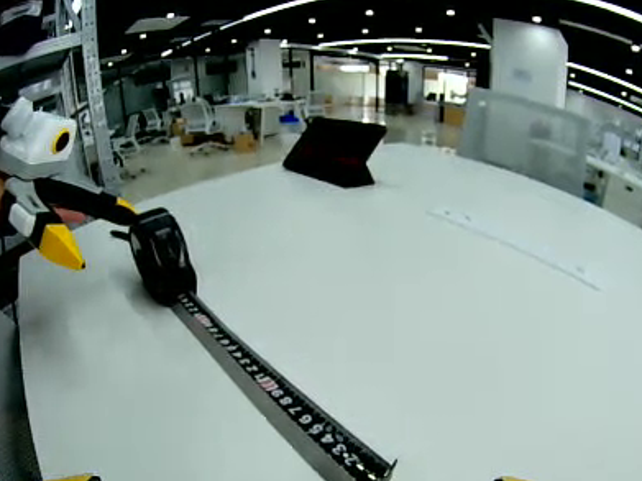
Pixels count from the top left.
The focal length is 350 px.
[request] Can you tell how far the point at 133,63 is from the camera? In mm, please. Digits only.
[reply] 4575
[request] Can you tell how much farther the camera is from the point at 404,396 than from the point at 150,442? In mm, please. Digits only.
[reply] 46
[request] Which is farther away in this picture, the point at 334,327 or the point at 299,192?
[reply] point at 299,192
